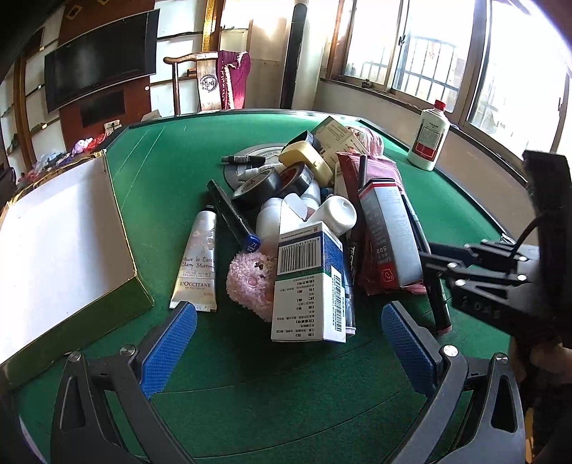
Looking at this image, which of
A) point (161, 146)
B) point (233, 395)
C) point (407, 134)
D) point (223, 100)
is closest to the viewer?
point (233, 395)

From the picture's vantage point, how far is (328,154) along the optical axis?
0.293 meters

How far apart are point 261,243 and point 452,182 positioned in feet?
1.643

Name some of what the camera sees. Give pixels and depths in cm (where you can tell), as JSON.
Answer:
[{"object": "green felt table", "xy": [161, 171], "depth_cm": 31.2}, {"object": "blue-and-white carton", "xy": [309, 285], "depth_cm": 13.0}, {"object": "grey carton", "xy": [390, 232], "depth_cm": 17.7}, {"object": "hand cream tube", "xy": [197, 263], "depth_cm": 17.8}, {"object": "pink plush", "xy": [251, 285], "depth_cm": 15.1}, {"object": "open box", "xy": [60, 243]}]

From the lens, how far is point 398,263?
168 mm

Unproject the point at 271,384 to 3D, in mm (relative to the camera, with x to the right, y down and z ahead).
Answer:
(-11, 99, 129)

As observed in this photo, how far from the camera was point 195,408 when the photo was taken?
0.108 m

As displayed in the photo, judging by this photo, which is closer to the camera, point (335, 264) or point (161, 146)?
point (335, 264)

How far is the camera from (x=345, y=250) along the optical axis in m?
0.185

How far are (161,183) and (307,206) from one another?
0.230 m

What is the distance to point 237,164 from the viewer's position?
33.7 centimetres

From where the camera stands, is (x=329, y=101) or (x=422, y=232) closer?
(x=422, y=232)

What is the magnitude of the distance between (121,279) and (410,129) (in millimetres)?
1528

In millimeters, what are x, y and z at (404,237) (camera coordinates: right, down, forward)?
(104, -4, 174)

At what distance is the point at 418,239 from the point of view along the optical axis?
184 millimetres

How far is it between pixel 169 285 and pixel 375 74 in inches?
79.85

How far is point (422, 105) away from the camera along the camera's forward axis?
102.3 cm

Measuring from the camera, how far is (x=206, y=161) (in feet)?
1.129
